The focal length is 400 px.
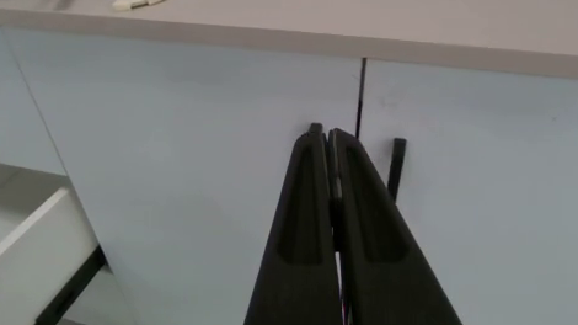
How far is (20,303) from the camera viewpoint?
544mm

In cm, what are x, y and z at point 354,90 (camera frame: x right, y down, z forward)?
(5.8, -6.4, 35.8)

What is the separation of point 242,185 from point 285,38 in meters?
0.195

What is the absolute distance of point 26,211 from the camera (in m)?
0.750

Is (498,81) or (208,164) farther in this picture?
(208,164)

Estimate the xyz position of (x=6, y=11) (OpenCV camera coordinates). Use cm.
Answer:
(-28.6, -15.3, 40.3)

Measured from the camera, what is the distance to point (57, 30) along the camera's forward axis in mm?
391

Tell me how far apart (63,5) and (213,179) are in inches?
9.40

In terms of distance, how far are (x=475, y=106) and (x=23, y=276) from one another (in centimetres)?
58.7

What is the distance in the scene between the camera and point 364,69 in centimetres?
34.7

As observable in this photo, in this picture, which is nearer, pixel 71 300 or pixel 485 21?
pixel 485 21

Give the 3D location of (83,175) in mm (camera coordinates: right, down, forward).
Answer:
(-282, 18, 551)

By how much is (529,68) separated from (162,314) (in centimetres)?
69.9

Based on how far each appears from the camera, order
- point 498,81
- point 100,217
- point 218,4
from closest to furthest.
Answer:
point 498,81
point 218,4
point 100,217

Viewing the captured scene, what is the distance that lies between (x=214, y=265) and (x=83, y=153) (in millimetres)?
237

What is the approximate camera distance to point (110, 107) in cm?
45.5

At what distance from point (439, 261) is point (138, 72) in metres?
0.393

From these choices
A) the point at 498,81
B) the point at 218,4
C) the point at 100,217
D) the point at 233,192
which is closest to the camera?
the point at 498,81

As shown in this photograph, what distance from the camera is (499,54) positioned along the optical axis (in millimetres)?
304

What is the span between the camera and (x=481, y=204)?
39.8 cm

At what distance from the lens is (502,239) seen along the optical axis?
41.9cm

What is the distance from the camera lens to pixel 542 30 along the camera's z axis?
330 mm
